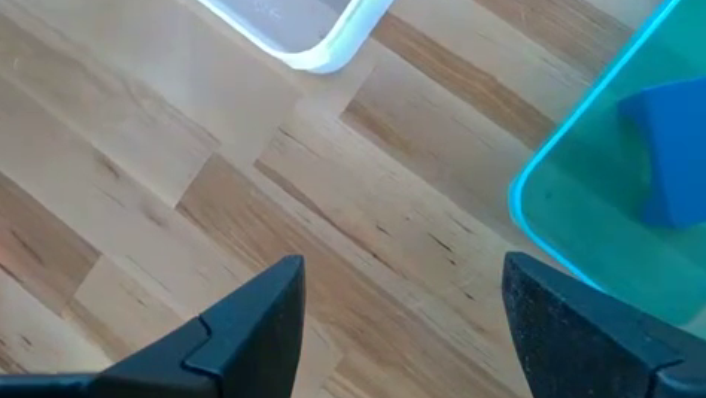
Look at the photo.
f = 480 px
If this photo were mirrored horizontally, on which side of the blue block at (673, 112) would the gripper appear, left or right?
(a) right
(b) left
a
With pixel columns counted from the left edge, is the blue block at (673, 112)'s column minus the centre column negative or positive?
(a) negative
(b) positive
b
